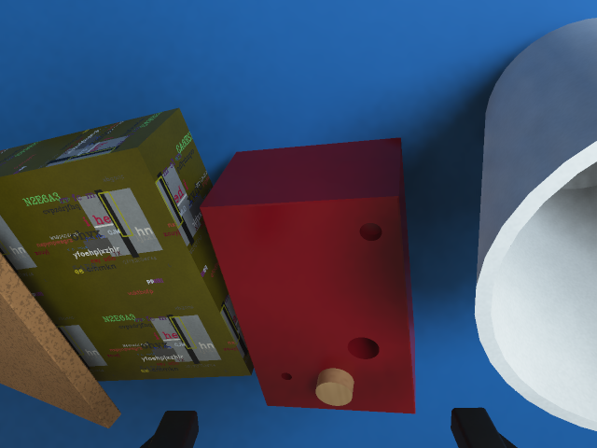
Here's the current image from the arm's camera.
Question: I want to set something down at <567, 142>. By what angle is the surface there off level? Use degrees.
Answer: 82

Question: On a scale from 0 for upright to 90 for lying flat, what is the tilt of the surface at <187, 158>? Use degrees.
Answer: 0

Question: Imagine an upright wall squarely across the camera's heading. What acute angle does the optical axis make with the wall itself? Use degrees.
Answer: 36

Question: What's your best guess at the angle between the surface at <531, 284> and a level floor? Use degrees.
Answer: 82

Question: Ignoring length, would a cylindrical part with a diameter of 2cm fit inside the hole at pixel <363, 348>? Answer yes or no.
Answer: No.

